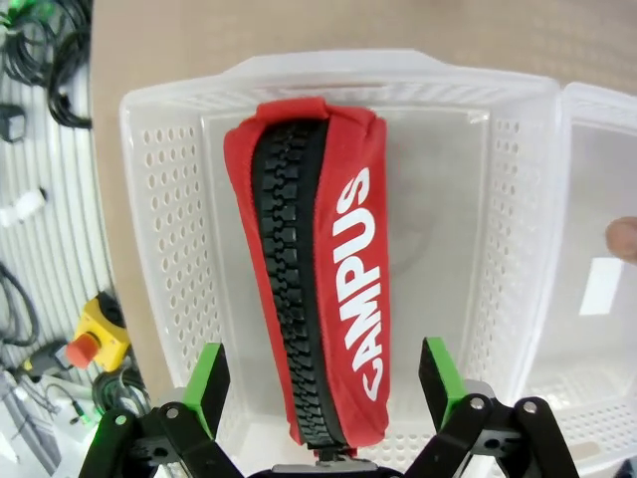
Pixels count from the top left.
- Please report the distance between the lens and the spot at pixel <530, 188>. (Unit: mm)
- ~164 mm
- The spot at pixel <96, 453> vs the spot at pixel <563, 75>: is the first one farther from the camera?
- no
- In three-dimensional space, how far apart are the spot at pixel <363, 353> and the spot at pixel <20, 270>? (Unit: mm)
- ~587 mm
- How far is it from the spot at pixel <530, 188> over to the spot at pixel <563, 75>? (Unit: mm)
- ~105 mm
